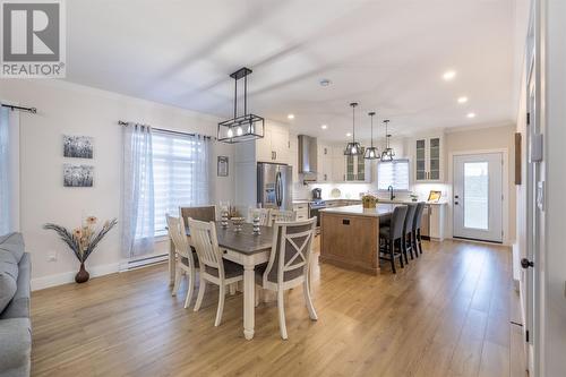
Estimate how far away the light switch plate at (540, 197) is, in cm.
122.0
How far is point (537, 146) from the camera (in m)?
1.248
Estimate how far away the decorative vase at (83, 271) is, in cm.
348.8
